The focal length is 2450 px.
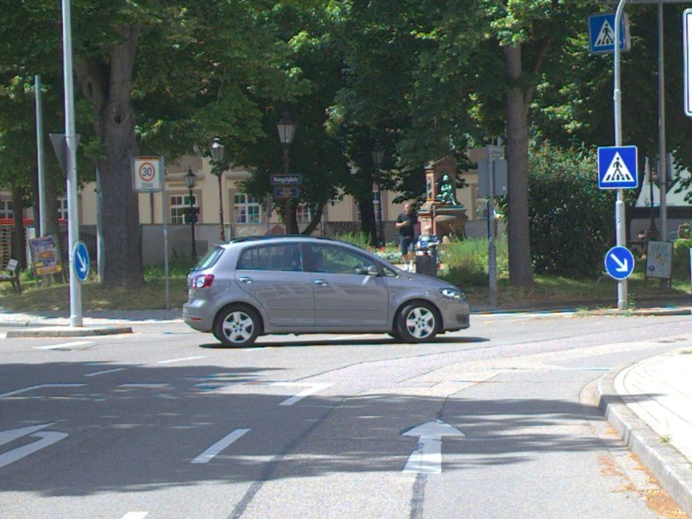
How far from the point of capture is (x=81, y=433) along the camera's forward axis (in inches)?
743

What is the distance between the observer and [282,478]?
15.2 meters

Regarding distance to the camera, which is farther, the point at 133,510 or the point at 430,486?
the point at 430,486

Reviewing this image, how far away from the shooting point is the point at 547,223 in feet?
177

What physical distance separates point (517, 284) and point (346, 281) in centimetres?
1678

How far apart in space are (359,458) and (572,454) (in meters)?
1.52

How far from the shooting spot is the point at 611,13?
54499 mm

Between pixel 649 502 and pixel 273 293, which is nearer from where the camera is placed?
pixel 649 502

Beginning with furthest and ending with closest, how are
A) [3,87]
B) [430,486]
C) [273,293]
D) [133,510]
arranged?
[3,87], [273,293], [430,486], [133,510]

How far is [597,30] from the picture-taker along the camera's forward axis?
52.9m

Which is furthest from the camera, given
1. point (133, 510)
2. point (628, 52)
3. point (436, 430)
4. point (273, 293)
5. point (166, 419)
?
point (628, 52)

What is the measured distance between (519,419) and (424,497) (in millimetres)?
6185

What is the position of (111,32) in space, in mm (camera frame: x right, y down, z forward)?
(-4627, -4462, 48906)

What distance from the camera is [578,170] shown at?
2366 inches

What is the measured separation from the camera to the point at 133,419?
20411mm

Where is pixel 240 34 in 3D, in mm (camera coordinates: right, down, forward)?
(-2272, -4800, 52780)

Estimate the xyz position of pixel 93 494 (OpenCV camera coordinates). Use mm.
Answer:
(-1469, 1355, 14343)

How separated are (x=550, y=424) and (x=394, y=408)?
96.1 inches

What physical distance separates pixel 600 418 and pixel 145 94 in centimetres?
3089

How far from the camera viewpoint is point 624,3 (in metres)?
50.5

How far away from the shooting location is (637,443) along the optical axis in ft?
58.3

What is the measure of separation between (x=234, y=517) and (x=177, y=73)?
4266 cm

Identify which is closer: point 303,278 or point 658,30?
point 303,278
